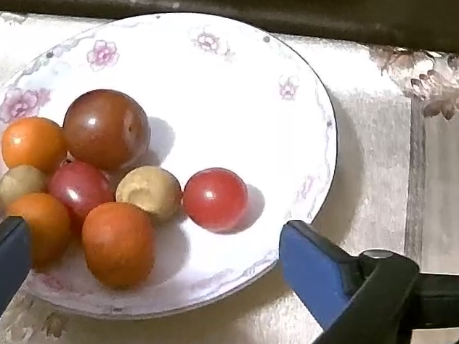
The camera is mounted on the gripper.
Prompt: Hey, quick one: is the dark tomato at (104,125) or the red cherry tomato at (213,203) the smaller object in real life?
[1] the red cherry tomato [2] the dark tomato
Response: [1]

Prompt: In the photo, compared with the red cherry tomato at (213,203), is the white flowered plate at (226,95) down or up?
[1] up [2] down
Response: [1]

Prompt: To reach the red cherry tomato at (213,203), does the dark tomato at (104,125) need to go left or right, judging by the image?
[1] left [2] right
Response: [2]

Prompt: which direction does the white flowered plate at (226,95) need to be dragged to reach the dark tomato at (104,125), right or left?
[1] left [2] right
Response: [1]

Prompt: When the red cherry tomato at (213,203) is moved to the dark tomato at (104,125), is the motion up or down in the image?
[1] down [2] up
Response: [2]

